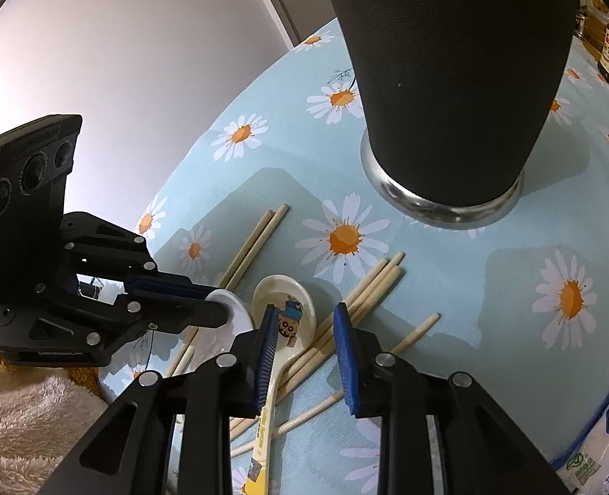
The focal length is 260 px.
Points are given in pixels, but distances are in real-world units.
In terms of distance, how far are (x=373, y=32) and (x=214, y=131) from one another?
0.222 metres

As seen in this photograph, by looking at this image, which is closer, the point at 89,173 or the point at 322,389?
the point at 322,389

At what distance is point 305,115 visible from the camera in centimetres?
20.5

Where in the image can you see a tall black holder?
(454,74)

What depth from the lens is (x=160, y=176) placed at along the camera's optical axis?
1.224m

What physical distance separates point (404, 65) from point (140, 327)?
15.8 centimetres

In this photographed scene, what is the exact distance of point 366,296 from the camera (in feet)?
0.447

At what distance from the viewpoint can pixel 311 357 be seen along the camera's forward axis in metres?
0.134

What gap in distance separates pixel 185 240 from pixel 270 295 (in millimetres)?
102

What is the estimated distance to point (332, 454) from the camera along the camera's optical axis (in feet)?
0.365

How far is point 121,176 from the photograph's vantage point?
1030mm

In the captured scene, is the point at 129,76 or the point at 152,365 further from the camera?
the point at 129,76

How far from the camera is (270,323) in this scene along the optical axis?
0.108m

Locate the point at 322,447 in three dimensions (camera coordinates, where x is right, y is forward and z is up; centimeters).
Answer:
(1.0, 11.5, -11.4)

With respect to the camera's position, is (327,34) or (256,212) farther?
(327,34)

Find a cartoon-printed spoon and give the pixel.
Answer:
(286,306)

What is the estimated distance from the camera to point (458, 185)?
0.111 metres

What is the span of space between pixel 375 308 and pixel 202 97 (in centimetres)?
144.6

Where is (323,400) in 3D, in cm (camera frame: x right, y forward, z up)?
(1.0, 12.5, -8.4)
